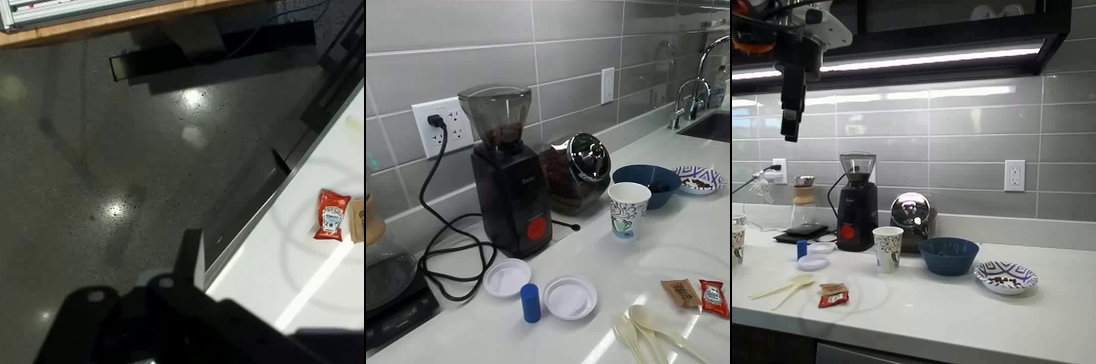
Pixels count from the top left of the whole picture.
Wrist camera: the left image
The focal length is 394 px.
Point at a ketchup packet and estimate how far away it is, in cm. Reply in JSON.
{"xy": [332, 215], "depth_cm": 51.1}
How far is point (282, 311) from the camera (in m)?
0.55
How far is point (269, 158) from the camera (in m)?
1.36
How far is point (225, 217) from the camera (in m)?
1.41
